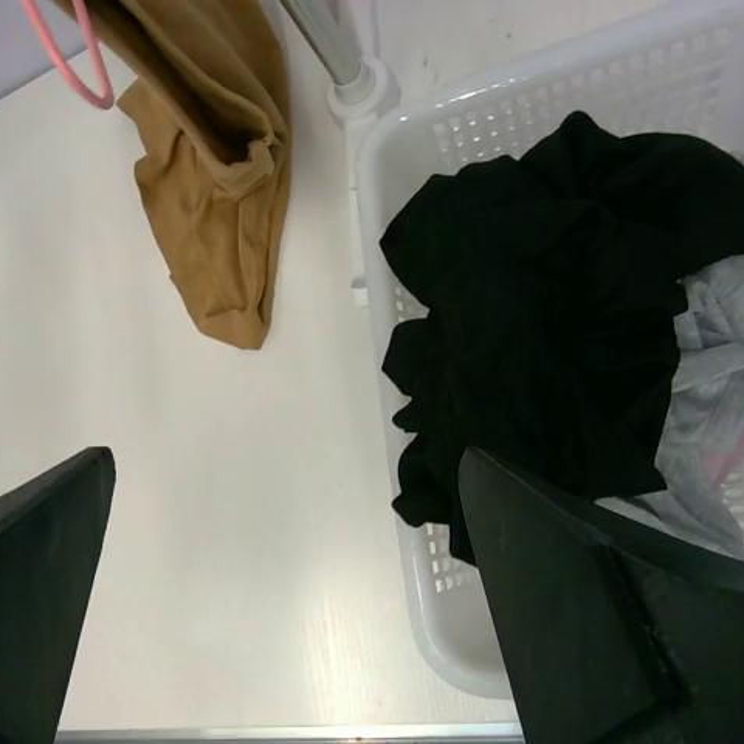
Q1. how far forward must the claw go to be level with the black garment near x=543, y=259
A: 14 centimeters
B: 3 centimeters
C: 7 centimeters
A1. A

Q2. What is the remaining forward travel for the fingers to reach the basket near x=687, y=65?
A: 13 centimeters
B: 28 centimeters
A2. B

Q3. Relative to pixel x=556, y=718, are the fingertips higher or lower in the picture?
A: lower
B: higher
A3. B

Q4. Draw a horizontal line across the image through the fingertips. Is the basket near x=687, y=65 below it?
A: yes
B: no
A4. B

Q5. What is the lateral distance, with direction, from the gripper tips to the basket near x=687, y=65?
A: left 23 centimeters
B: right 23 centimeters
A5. B

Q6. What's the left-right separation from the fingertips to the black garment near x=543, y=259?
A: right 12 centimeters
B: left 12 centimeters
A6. A

